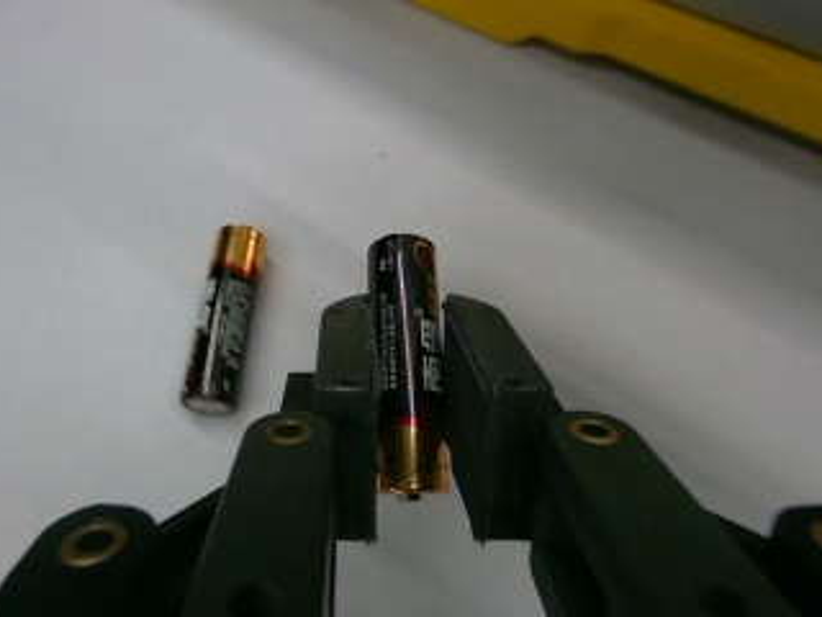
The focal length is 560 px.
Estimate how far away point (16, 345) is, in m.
0.145
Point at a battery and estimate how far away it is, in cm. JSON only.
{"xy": [224, 314], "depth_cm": 13.5}
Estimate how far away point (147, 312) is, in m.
0.149
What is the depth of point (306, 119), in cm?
18.2
